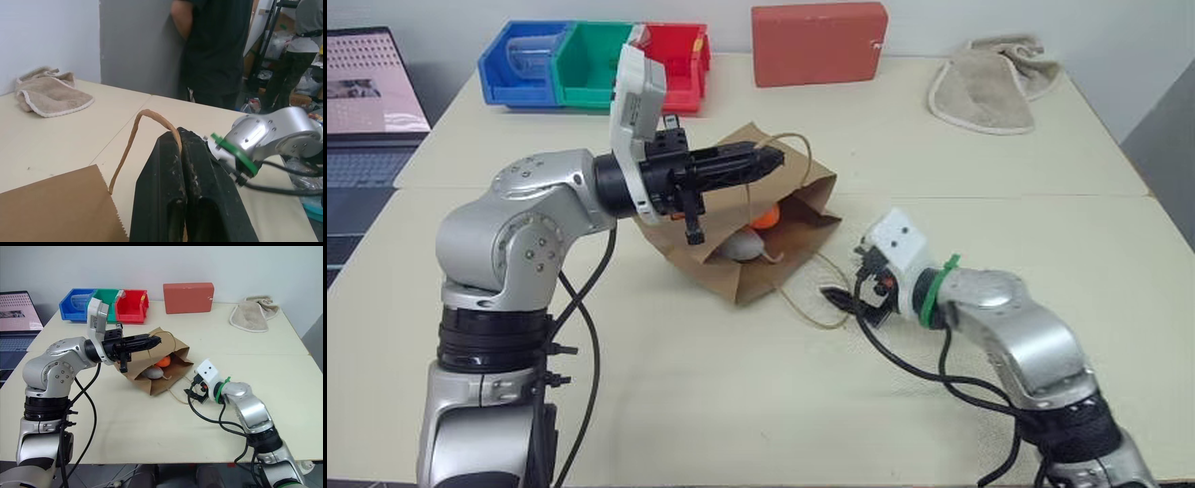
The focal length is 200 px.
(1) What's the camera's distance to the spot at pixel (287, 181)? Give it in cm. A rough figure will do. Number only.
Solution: 37
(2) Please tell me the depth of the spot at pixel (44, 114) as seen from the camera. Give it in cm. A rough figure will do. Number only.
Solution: 49
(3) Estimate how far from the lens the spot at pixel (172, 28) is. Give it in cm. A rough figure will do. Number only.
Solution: 87
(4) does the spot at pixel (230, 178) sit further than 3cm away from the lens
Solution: yes
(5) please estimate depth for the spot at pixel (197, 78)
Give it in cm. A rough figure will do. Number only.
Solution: 96
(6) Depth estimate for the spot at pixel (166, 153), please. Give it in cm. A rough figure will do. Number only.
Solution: 7
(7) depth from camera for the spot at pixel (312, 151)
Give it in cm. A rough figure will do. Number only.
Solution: 26
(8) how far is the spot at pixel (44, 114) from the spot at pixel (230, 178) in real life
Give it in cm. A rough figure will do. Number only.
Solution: 53
